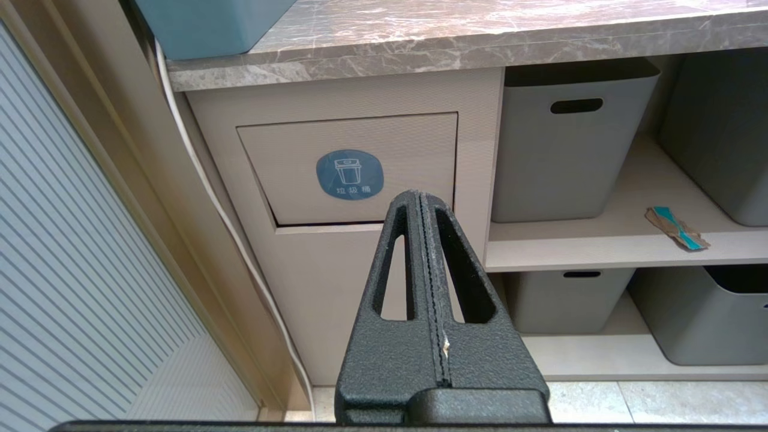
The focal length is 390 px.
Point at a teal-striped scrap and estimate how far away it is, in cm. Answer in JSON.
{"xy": [681, 233], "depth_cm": 73.1}
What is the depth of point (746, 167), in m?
0.70
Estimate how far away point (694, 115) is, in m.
0.83
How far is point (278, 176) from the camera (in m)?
0.59
